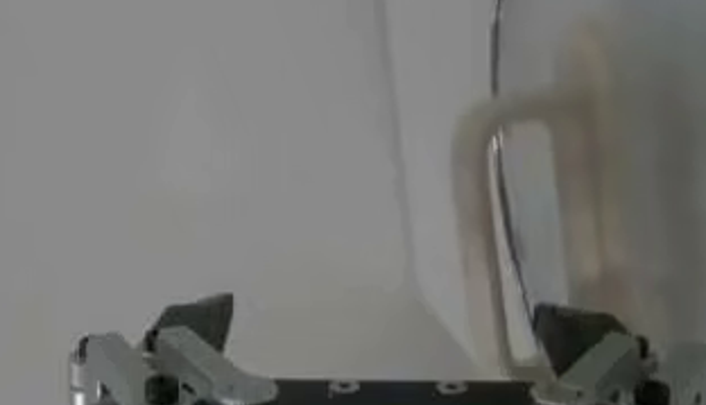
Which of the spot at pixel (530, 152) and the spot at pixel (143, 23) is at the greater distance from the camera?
The spot at pixel (143, 23)
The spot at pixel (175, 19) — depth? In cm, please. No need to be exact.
54 cm
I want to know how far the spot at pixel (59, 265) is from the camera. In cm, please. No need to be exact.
57 cm
